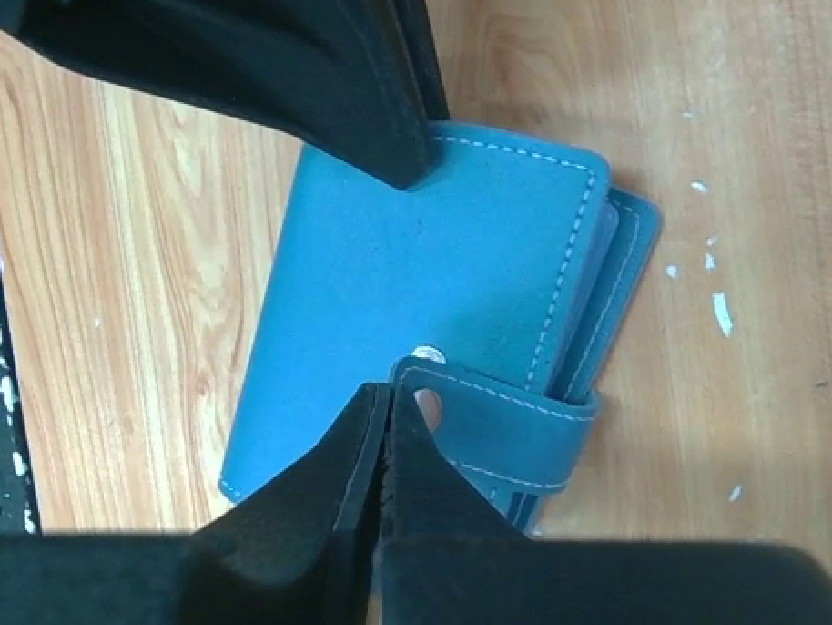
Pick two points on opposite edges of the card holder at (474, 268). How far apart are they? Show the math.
Physical size ≈ 7.8 cm
Edge pixels: (268, 289), (598, 372)
Apparent size = √((598 - 268)² + (372 - 289)²) = 340 px
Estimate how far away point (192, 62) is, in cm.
14.3
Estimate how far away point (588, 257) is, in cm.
15.6
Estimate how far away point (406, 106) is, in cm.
14.3
